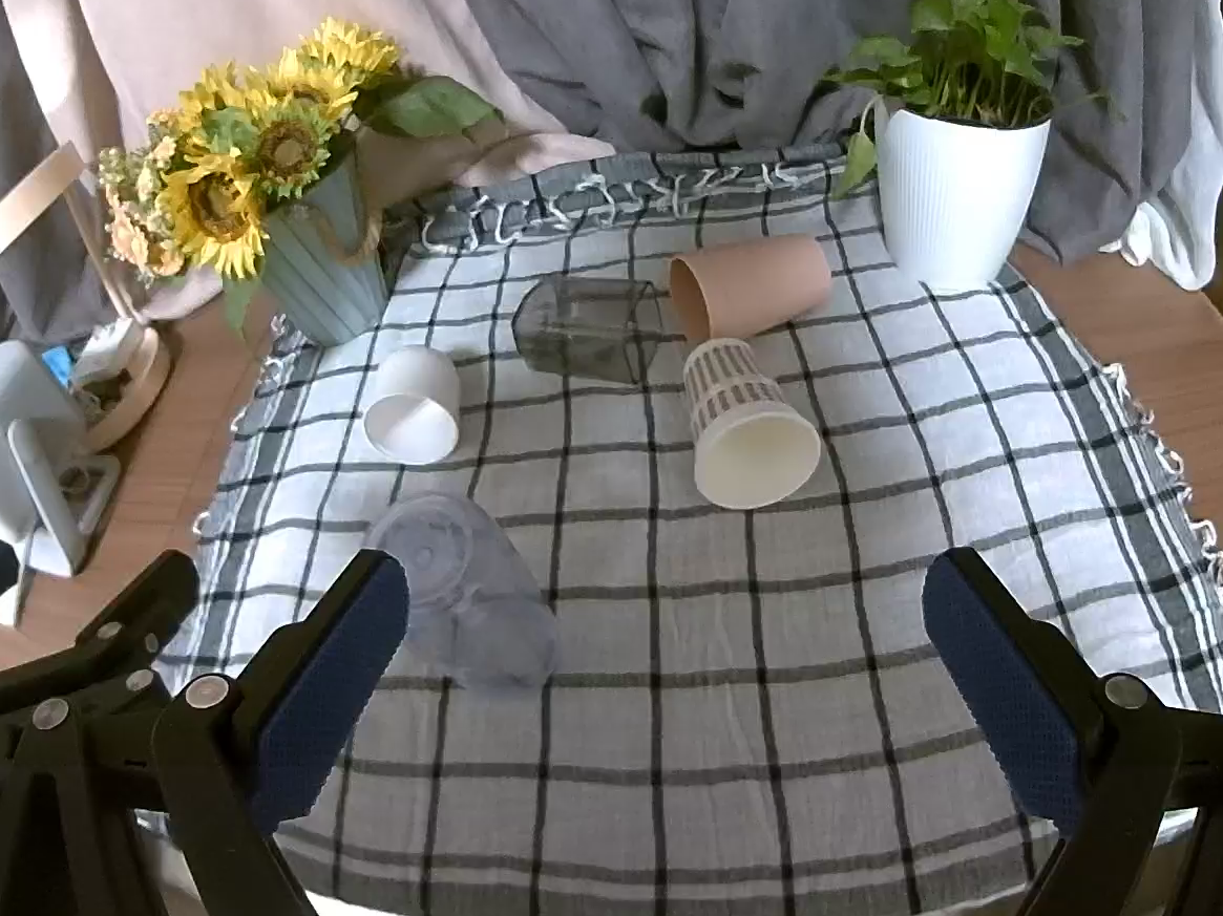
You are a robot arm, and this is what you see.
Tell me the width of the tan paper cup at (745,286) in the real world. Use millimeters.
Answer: Approx. 64 millimeters
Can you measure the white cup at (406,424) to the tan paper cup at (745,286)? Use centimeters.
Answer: Approx. 24.9 centimeters
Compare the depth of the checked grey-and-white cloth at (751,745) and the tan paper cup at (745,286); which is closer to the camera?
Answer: The checked grey-and-white cloth
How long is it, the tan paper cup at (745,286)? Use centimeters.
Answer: Approx. 12.0 centimeters
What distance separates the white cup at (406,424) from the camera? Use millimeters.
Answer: Approx. 411 millimeters
